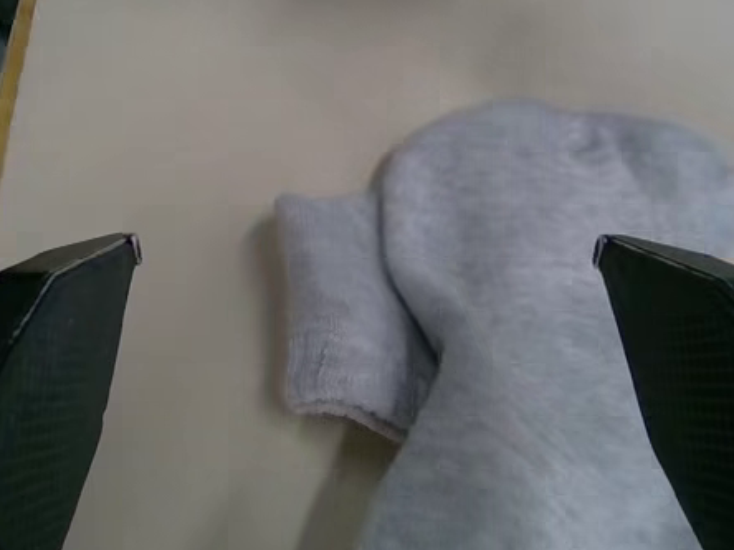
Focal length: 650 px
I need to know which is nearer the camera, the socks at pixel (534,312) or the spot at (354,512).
the spot at (354,512)
